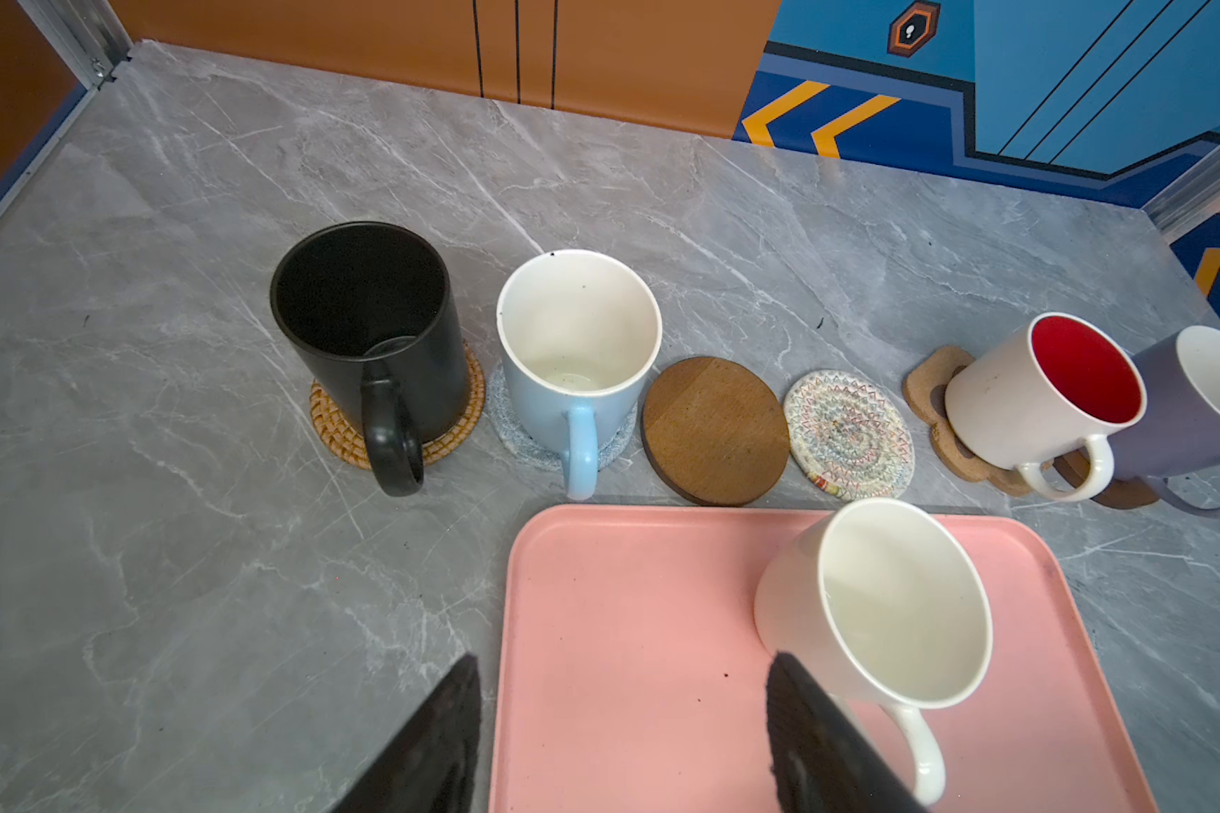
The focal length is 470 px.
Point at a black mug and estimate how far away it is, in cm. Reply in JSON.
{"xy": [360, 288], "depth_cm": 27.3}
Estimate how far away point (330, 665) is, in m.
0.248
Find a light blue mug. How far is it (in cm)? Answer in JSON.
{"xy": [580, 317], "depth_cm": 28.8}
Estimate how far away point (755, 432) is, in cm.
34.1
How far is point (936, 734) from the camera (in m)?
0.281
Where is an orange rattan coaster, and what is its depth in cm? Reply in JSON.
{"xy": [337, 434], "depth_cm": 29.5}
